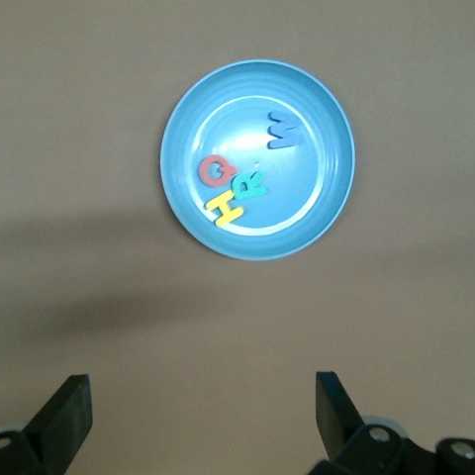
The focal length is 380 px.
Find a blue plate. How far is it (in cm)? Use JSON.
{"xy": [259, 150], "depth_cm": 39.7}
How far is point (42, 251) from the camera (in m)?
0.389
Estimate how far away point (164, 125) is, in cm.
38.4
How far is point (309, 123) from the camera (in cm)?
39.7
